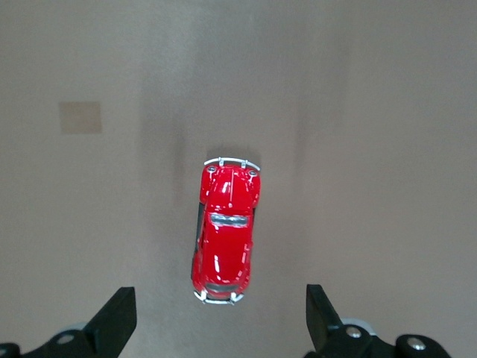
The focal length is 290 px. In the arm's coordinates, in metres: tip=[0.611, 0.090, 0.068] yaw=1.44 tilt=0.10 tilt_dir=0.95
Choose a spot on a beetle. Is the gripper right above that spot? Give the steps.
Beetle: at (224, 231)
Spot straight below the gripper: (220, 260)
Error right in the picture ≈ 0.003 m
Error up in the picture ≈ 0.021 m
Picture right, in the arm's axes = (cos(yaw), sin(yaw)) = (cos(1.44), sin(1.44)) = (0.130, 0.991)
Picture up, in the arm's axes = (-sin(yaw), cos(yaw)) = (-0.991, 0.130)
Move = error right * picture right + error up * picture up = 0.003 * (0.130, 0.991) + 0.021 * (-0.991, 0.130) = (-0.020, 0.006) m
New position = tip + move = (0.611, 0.090) + (-0.020, 0.006) = (0.591, 0.096) m
Distance to move = sqrt((-0.020)^2 + 0.006^2) = 0.021 m
Lined up (within 0.02 m)? 0.021 >= 0.02, so no
